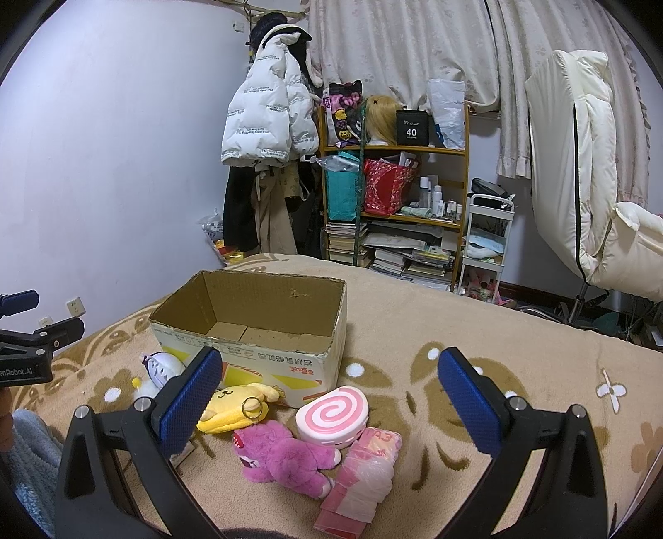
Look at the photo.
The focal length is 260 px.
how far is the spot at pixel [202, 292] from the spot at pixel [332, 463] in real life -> Approx. 0.330 m
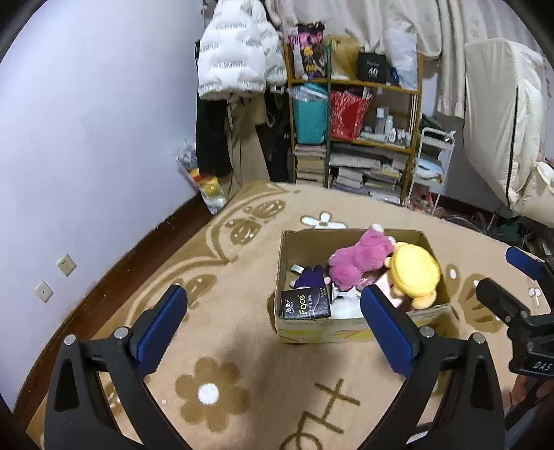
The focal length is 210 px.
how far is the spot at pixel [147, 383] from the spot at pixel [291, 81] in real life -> Approx. 1.247 m
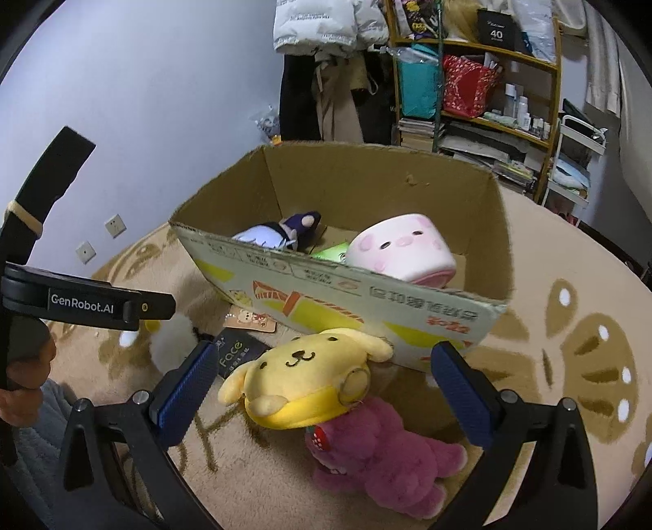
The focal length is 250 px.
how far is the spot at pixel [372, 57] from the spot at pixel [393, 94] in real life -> Approx. 0.218 m
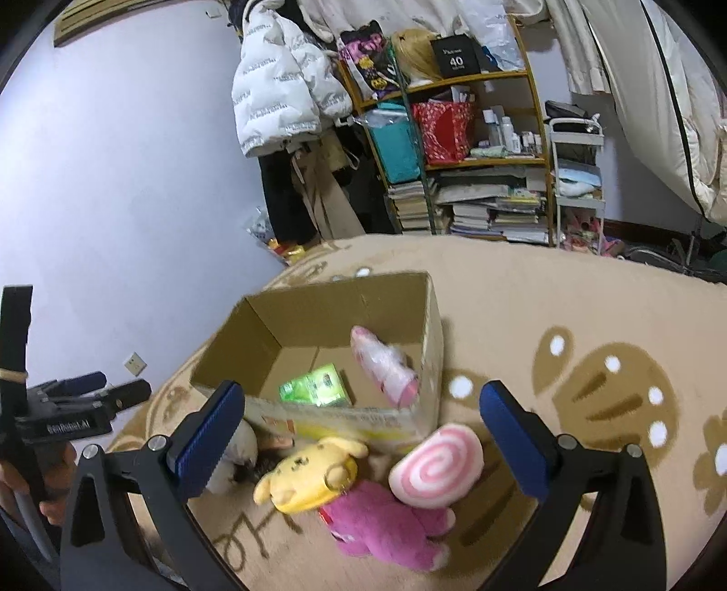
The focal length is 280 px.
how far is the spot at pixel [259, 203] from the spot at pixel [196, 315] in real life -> Approx. 0.634 m
